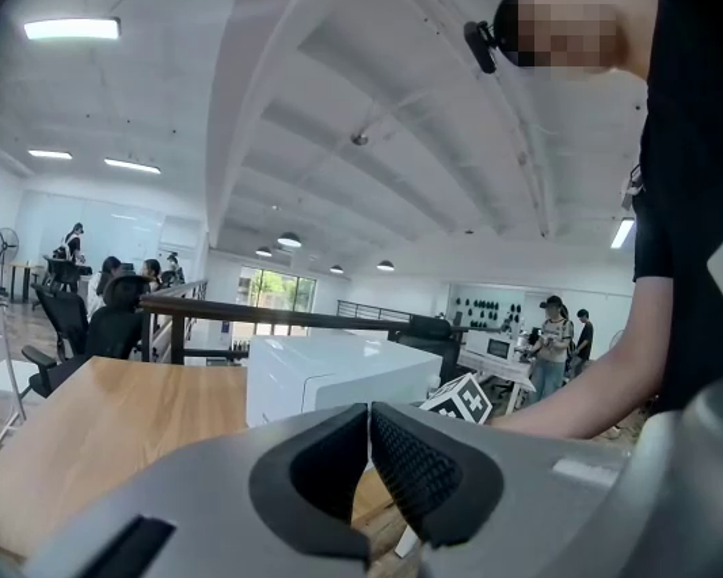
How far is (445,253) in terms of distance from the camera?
507.5 centimetres

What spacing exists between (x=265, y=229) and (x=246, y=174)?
246.7 cm

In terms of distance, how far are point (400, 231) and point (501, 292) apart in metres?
3.047

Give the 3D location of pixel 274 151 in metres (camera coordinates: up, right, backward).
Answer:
(2.492, -1.578, -3.199)

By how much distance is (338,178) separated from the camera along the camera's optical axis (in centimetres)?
381.0

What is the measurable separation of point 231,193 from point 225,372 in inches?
212.52

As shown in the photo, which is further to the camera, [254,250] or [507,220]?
[254,250]

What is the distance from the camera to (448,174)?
3138 millimetres

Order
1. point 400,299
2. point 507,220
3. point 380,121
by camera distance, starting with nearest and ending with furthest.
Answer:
point 380,121, point 507,220, point 400,299

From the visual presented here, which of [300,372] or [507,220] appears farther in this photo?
[507,220]

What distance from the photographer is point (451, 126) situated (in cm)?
216.0

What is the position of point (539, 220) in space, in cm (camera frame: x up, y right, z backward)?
(142.0, 351.5, -318.5)

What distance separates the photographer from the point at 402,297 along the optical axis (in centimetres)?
536.9

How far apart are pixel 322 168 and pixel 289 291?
11.682 ft

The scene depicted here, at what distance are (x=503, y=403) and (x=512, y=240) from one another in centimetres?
375.5

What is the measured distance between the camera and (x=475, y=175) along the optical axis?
2991 millimetres

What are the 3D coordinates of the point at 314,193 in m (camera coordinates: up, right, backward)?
(2.096, -1.045, -4.238)

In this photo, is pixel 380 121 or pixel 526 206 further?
pixel 526 206

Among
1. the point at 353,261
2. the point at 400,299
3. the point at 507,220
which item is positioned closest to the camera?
the point at 507,220

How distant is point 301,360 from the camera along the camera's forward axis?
36.3 cm

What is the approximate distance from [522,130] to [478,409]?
301.6 cm

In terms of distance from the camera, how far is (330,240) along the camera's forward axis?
6.182 metres

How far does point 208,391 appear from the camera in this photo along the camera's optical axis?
563 millimetres
